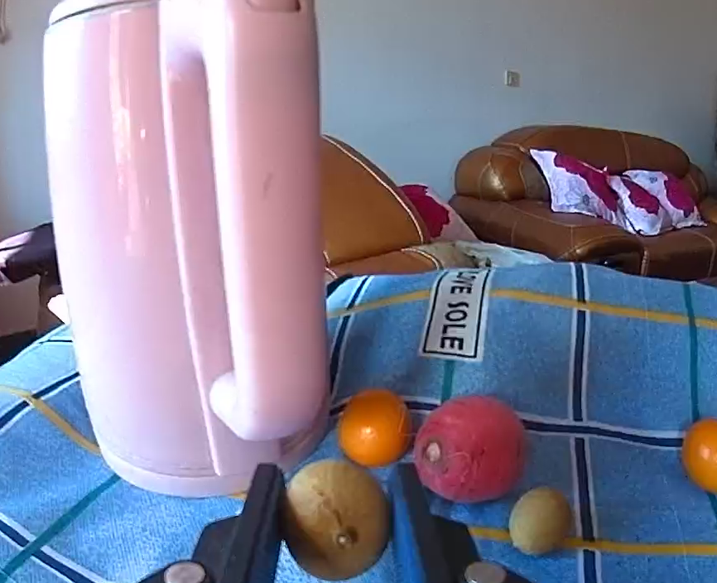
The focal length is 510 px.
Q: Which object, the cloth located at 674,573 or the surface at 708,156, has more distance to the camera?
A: the surface at 708,156
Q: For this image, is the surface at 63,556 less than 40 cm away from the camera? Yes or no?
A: yes
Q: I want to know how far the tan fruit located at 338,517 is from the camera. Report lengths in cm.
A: 9.8 cm
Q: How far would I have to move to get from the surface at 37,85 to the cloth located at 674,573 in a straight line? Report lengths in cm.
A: 239.5 cm
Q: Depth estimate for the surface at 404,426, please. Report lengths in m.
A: 0.235 m
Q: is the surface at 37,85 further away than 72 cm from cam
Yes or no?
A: yes
